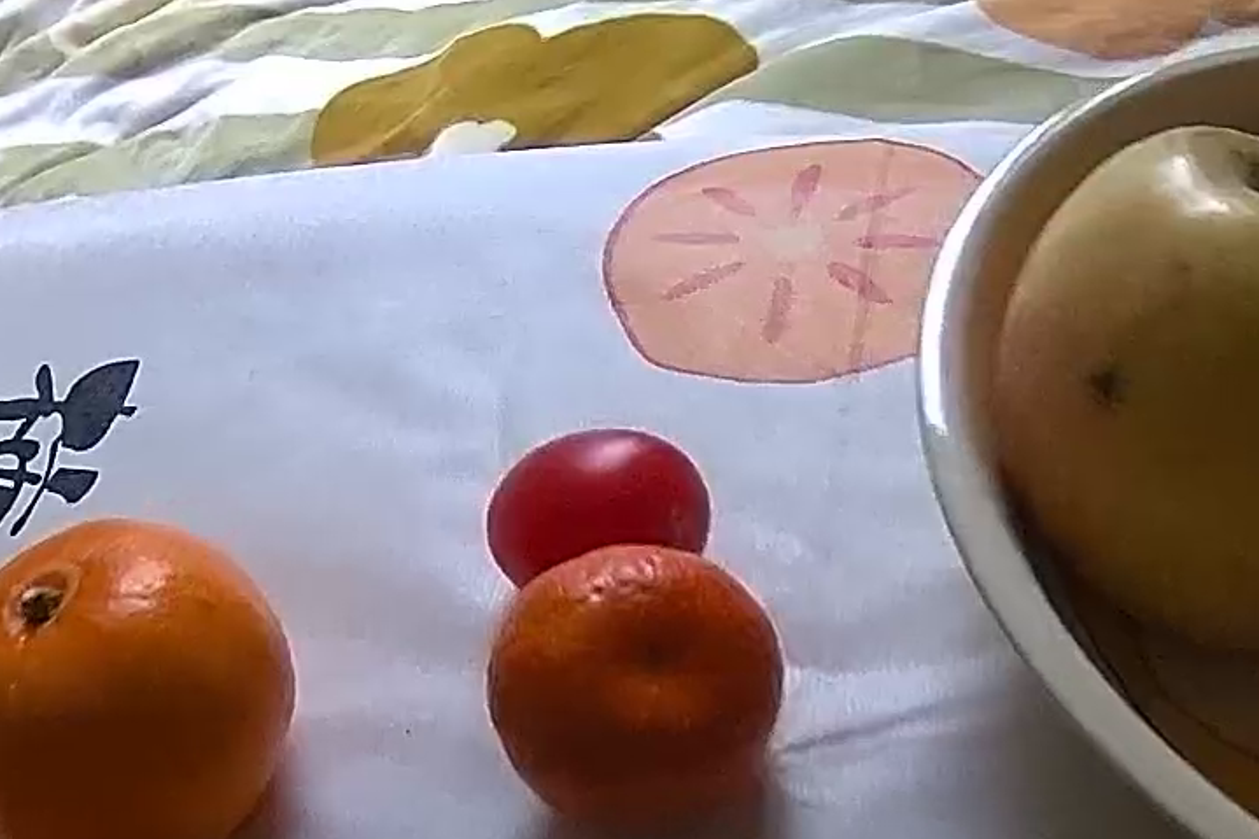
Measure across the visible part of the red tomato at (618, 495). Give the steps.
True span ≈ 3.5 cm
Edges: (487, 520), (702, 480)
Span in the image = √((702 - 487)² + (520 - 480)²) = 219 px
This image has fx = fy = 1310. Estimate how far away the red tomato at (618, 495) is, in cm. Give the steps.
Distance from the camera = focal length · true span / span in the image = 1310 · 3.5 / 219 = 20.9 cm
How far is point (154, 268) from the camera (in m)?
0.30
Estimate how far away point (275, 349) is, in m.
0.27
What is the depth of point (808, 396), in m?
0.23
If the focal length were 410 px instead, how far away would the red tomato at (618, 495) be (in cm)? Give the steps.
Distance from the camera = focal length · true span / span in the image = 410 · 3.5 / 219 = 6.6 cm
